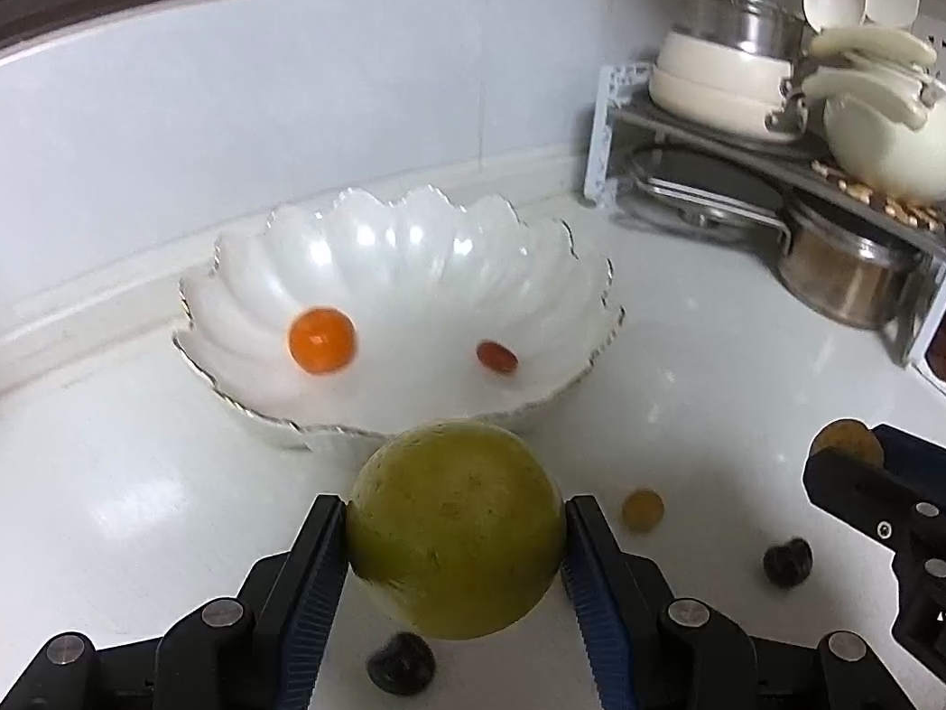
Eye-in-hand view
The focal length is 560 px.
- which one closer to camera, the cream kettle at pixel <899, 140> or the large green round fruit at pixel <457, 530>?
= large green round fruit
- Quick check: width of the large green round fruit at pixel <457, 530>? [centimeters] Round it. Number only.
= 4
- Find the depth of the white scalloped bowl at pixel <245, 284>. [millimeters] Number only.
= 388
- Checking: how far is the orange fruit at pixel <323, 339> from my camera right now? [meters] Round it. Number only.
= 0.35
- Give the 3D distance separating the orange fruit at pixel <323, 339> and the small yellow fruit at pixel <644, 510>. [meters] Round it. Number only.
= 0.22
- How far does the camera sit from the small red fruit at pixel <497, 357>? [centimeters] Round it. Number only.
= 37
